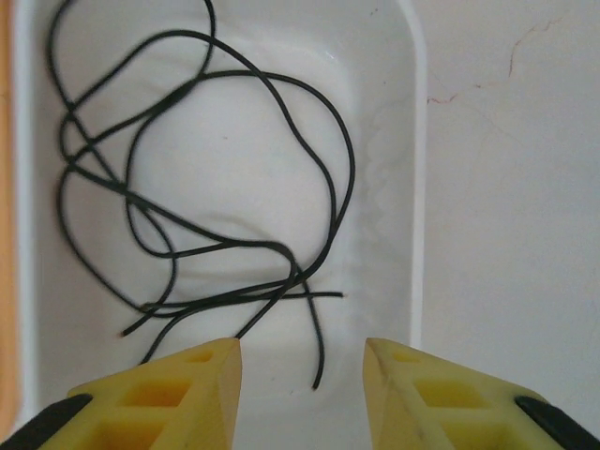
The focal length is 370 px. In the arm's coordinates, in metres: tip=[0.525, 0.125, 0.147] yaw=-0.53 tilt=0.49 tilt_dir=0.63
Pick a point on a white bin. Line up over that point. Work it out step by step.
White bin: at (417, 187)
Going straight down, the gripper lands at: (258, 278)
Error right in the image ~ 0.065 m
Error up in the image ~ 0.049 m
Image right, in the arm's axes = (cos(yaw), sin(yaw)) = (cos(-0.53), sin(-0.53)) = (0.863, -0.506)
Image up, in the arm's axes = (-sin(yaw), cos(yaw)) = (0.506, 0.863)
Move = error right * image right + error up * image up = 0.065 * (0.863, -0.506) + 0.049 * (0.506, 0.863) = (0.081, 0.009) m
Target = tip + move = (0.525, 0.125) + (0.081, 0.009) = (0.606, 0.134) m
Distance to move = sqrt(0.081**2 + 0.009**2) = 0.081 m
Lined up before the move (within 0.02 m)? 0.081 >= 0.02, so no
